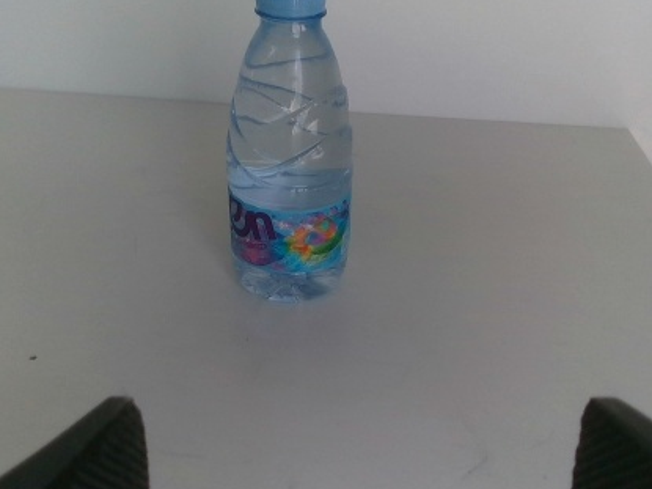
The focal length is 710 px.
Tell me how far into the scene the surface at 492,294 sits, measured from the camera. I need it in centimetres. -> It's about 40.8 centimetres away.
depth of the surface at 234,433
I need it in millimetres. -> Approximately 305 millimetres.
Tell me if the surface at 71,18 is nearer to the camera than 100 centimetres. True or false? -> True.
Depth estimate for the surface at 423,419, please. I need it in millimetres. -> The depth is 318 millimetres.
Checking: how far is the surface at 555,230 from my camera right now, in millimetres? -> The surface at 555,230 sits about 478 millimetres away.
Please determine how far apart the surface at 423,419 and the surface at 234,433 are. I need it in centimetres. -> I get 8.4 centimetres.
